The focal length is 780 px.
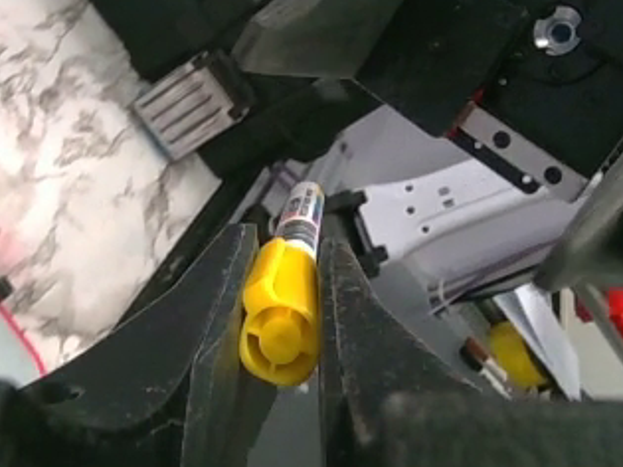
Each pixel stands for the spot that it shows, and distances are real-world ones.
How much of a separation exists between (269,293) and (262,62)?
9.6 centimetres

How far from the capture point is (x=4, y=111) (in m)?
0.56

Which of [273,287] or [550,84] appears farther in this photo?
[550,84]

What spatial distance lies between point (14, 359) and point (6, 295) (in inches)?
1.59

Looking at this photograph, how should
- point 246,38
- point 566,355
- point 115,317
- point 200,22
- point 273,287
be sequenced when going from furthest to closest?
1. point 566,355
2. point 200,22
3. point 115,317
4. point 246,38
5. point 273,287

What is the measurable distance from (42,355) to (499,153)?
373 mm

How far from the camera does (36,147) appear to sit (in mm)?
574

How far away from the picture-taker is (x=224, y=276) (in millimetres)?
125

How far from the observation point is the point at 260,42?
19.4 cm

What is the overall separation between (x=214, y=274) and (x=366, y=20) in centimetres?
13.7

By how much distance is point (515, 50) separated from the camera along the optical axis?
9.83 inches

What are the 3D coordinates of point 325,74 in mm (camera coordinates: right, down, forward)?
(4, -50, 239)

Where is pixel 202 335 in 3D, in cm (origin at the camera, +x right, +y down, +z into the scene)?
(-1.4, 1.3, 10.1)

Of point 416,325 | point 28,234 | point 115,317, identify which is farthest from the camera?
point 416,325

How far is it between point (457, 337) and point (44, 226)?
58.6 centimetres

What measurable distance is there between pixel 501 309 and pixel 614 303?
655 mm

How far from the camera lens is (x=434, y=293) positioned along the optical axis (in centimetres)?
97.3

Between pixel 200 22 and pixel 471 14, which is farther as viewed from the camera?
pixel 200 22

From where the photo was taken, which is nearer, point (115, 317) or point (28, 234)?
point (28, 234)

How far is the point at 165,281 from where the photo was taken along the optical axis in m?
0.63

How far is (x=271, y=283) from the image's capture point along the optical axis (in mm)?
125

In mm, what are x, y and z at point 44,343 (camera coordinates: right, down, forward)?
(-177, 72, 523)

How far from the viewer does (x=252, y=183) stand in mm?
776
